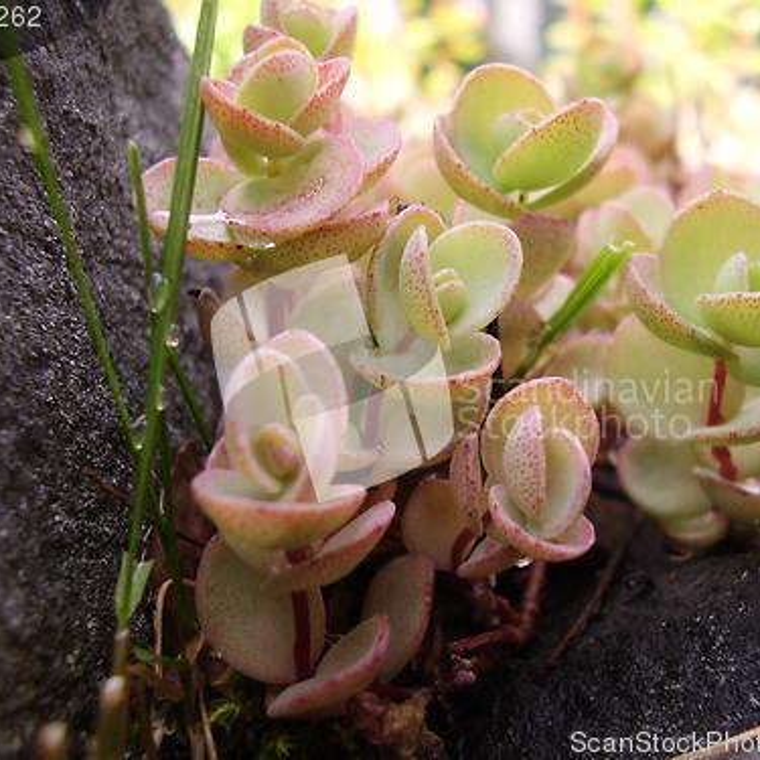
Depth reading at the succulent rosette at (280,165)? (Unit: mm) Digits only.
120
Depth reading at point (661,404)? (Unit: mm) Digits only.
132
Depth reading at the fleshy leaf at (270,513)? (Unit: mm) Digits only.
97
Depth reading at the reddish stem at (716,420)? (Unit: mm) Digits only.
130
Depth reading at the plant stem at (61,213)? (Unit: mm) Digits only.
108
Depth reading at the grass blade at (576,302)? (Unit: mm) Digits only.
127
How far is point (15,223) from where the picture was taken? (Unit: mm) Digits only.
112
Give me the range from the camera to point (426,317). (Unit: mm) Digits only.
111
